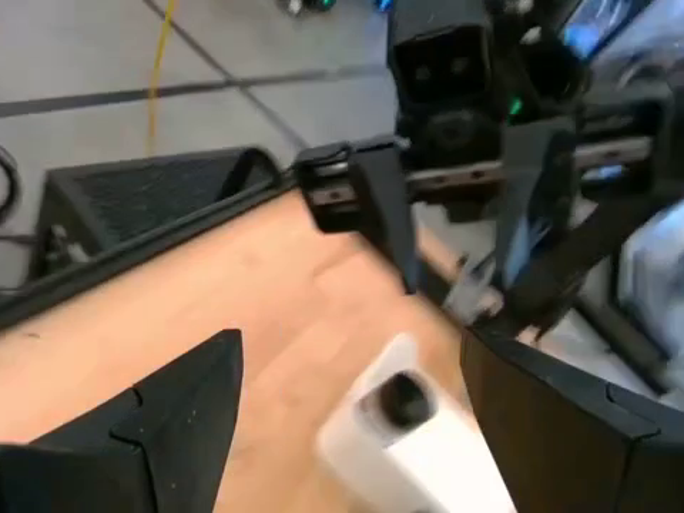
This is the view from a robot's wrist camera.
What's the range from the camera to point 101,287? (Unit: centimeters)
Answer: 39.7
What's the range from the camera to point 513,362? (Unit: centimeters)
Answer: 8.6
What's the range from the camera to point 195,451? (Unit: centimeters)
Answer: 7.3
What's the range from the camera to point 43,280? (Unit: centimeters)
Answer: 35.2
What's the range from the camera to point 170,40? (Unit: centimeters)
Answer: 259.8
